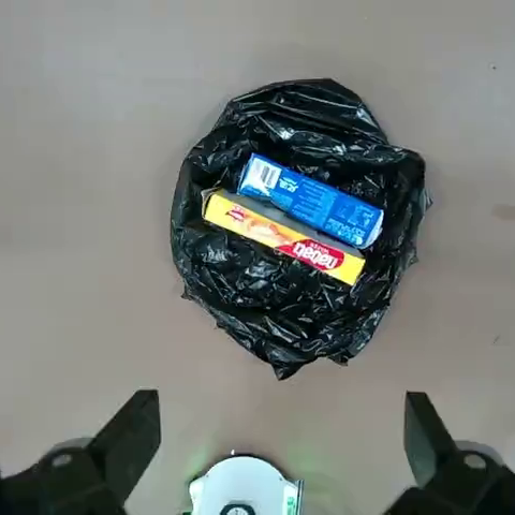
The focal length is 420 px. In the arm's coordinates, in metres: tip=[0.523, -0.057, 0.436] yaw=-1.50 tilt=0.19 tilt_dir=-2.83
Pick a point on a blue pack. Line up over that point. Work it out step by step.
Blue pack: pixel (318, 204)
Where the gripper would land: (291, 212)
Gap right in the image ~ 0.034 m
Gap up in the image ~ 0.009 m
Image right, in the arm's axes = (cos(yaw), sin(yaw)) = (cos(-1.50), sin(-1.50)) = (0.071, -0.997)
Image up, in the arm's axes = (-sin(yaw), cos(yaw)) = (0.997, 0.071)
Move = gap right * image right + gap up * image up = 0.034 * (0.071, -0.997) + 0.009 * (0.997, 0.071) = (0.011, -0.033) m
Target = tip + move = (0.523, -0.057) + (0.011, -0.033) = (0.534, -0.090) m
Length of the move = sqrt(0.011**2 + (-0.033)**2) = 0.035 m
Lined up to begin with (within 0.02 m)? 0.035 >= 0.02, so no
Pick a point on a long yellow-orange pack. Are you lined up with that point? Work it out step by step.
Long yellow-orange pack: pixel (260, 222)
Where the gripper would land: (291, 212)
Gap right in the image ~ -0.036 m
Gap up in the image ~ -0.007 m
Image right, in the arm's axes = (cos(yaw), sin(yaw)) = (cos(-1.50), sin(-1.50)) = (0.071, -0.997)
Image up, in the arm's axes = (-sin(yaw), cos(yaw)) = (0.997, 0.071)
Move = gap right * image right + gap up * image up = -0.036 * (0.071, -0.997) + (-0.007) * (0.997, 0.071) = (-0.010, 0.035) m
Target = tip + move = (0.523, -0.057) + (-0.010, 0.035) = (0.513, -0.022) m
Length of the move = sqrt((-0.010)**2 + 0.035**2) = 0.036 m
Lined up (within 0.02 m)? 0.036 >= 0.02, so no
